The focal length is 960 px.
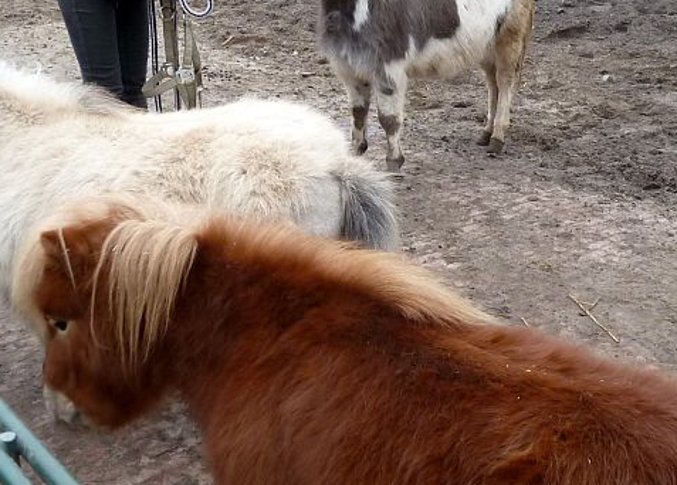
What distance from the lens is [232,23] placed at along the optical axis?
9.76m

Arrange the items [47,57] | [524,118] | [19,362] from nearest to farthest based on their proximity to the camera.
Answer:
[19,362] → [524,118] → [47,57]

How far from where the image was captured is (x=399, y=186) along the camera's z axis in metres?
6.30

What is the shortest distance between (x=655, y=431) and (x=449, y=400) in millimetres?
423

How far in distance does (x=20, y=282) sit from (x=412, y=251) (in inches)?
118

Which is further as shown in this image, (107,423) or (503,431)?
(107,423)

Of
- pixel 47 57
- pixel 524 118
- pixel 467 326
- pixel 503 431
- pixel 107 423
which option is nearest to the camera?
pixel 503 431

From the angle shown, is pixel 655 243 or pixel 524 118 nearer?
pixel 655 243

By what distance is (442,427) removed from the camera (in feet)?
6.65

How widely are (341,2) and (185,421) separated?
3.01m

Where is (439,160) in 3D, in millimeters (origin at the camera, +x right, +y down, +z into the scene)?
(709, -573, 6727)

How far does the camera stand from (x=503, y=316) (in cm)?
470

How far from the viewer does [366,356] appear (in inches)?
87.4

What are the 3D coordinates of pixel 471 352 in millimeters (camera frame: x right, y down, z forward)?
(302, 248, 2177)

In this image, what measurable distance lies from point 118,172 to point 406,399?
5.98ft

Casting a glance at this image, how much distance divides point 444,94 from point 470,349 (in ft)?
20.7

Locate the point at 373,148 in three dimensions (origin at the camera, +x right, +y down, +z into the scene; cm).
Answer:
(26, -68, 688)

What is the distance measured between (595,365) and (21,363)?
2.99m

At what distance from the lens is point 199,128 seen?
3.70m

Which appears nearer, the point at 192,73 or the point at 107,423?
the point at 107,423

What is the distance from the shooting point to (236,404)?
2.42 m

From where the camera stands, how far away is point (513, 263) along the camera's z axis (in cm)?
526

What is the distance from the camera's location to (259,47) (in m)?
8.98
